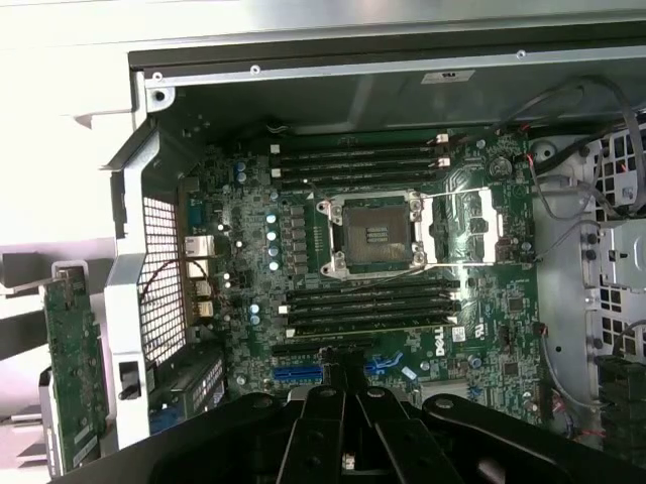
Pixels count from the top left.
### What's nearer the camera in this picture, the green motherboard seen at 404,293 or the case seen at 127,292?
The case is closer to the camera.

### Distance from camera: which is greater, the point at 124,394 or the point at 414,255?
The point at 414,255 is the more distant one.

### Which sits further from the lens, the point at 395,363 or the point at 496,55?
The more distant is the point at 395,363.

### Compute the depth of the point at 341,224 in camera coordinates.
349 millimetres or so.

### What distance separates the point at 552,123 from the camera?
358 millimetres or so.

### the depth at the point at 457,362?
I'd say 355 millimetres.

